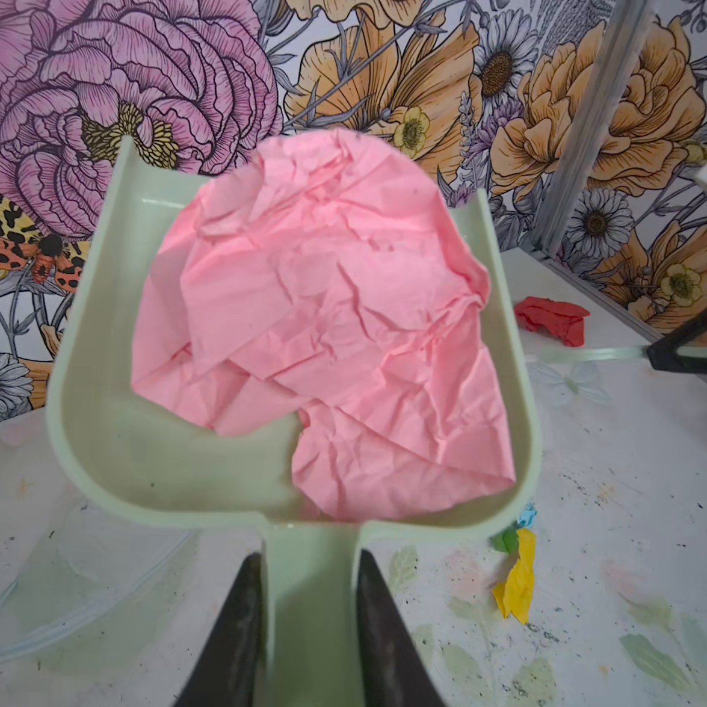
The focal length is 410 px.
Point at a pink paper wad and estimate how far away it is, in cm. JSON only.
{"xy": [317, 287], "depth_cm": 12.5}
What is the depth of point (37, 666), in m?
0.391
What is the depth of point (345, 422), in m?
0.122
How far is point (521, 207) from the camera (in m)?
0.775
